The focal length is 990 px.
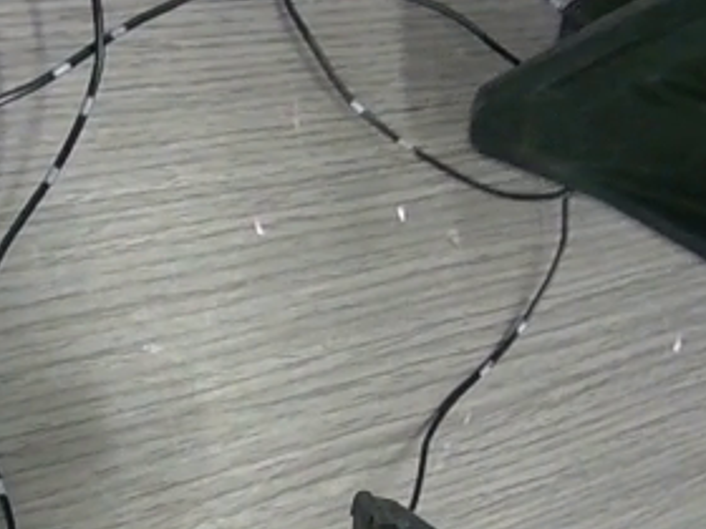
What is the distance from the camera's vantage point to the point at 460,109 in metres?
0.223

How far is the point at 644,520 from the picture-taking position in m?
0.264

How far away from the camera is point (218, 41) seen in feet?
0.617

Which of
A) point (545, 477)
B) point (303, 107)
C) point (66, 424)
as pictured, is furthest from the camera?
point (545, 477)

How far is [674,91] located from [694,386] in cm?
12.0

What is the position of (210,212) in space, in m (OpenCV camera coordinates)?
(-0.027, -0.010, 0.188)

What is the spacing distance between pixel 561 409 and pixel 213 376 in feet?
0.311

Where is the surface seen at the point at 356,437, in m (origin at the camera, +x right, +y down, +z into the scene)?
(0.001, 0.036, 0.209)

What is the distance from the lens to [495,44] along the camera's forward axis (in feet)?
0.746

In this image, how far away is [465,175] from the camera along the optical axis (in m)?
0.224

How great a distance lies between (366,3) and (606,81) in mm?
53

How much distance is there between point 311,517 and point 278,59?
0.301 feet

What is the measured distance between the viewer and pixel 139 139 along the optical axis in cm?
17.9

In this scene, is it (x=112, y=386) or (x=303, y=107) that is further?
(x=303, y=107)

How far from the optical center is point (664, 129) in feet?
0.586

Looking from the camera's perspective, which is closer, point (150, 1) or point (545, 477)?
point (150, 1)

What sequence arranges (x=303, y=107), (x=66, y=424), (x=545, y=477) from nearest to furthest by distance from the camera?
(x=66, y=424) → (x=303, y=107) → (x=545, y=477)

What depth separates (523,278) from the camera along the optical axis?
23.5 centimetres

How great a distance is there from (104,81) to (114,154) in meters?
0.013

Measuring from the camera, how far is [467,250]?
0.225m

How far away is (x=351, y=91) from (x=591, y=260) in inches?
3.05

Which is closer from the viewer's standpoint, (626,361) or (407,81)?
(407,81)

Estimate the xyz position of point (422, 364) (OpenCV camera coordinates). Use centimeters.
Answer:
(1.4, 2.2, 21.9)
